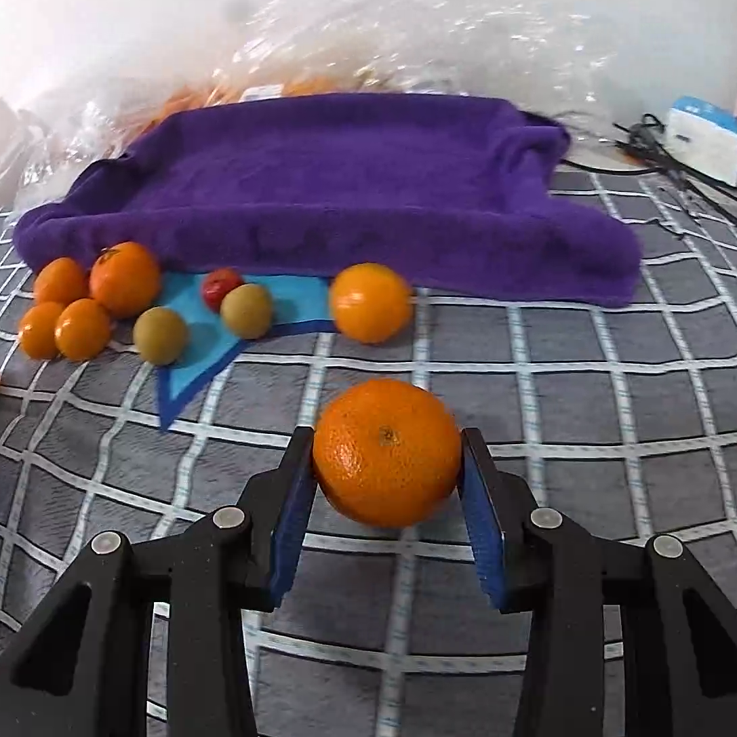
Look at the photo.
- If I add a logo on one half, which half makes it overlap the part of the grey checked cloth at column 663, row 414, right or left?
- right
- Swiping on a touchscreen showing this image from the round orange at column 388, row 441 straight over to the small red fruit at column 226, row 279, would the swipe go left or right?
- left
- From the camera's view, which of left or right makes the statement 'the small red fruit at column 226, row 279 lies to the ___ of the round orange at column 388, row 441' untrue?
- right
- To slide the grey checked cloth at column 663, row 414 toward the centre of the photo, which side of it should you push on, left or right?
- right
